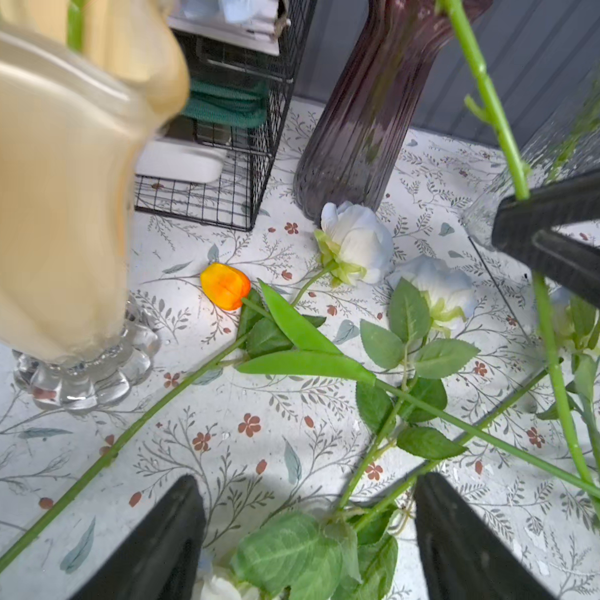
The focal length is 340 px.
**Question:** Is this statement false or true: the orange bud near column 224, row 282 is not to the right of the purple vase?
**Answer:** True

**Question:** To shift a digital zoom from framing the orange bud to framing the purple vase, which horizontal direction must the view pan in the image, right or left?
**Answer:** Right

